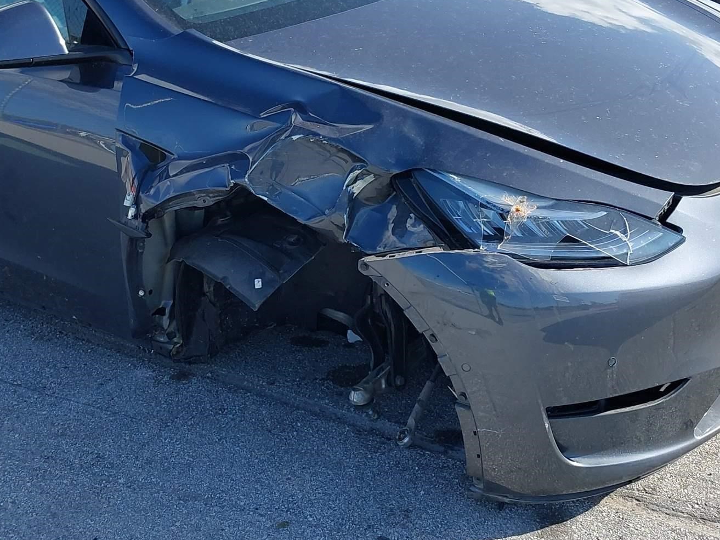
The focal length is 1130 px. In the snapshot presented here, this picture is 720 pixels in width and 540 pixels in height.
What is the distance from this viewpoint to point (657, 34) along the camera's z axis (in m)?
3.42

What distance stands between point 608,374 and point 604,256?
26cm

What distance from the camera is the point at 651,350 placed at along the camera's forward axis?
2.59m

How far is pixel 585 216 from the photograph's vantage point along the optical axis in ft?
8.45

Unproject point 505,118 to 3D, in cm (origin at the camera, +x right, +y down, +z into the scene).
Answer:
(35, -37, 275)

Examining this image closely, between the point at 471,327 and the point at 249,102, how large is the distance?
83 centimetres

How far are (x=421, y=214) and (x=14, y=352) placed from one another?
1.80 meters

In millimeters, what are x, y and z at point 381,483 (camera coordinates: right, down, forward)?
(53, 561, 3031)

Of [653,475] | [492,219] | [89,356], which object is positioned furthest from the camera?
[89,356]

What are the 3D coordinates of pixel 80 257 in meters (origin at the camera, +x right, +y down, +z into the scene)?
(-0.83, -0.04, 3.28)

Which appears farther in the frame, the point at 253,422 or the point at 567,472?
the point at 253,422

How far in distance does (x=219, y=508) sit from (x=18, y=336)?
4.27 feet

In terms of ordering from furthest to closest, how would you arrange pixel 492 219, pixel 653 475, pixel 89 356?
pixel 89 356 → pixel 653 475 → pixel 492 219

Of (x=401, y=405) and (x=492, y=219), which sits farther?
(x=401, y=405)

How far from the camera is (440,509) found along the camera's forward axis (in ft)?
9.64

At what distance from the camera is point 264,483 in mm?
3041

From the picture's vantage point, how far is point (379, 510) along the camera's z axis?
2.93 meters

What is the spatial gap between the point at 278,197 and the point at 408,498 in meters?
0.85

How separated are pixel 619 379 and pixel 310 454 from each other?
952 millimetres

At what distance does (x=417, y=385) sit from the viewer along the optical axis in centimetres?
342

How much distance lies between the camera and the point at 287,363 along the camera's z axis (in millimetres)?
3643

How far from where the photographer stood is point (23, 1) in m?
3.07
